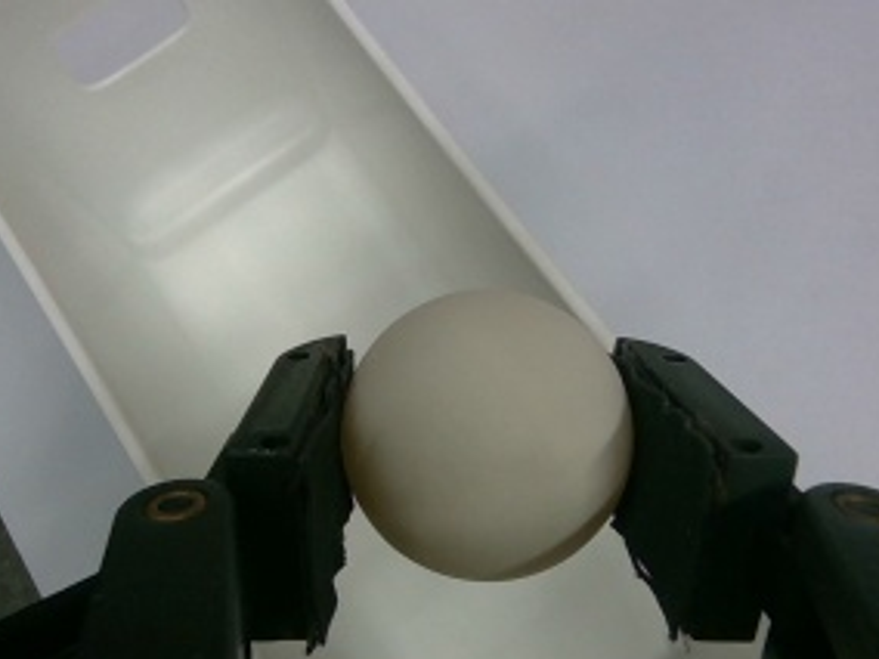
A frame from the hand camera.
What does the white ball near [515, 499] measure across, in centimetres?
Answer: 3.8 cm.
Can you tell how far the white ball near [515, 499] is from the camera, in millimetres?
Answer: 79 mm.
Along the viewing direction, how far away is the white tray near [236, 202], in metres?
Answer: 0.253 m.
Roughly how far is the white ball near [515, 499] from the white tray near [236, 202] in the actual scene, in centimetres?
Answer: 20.7 cm.
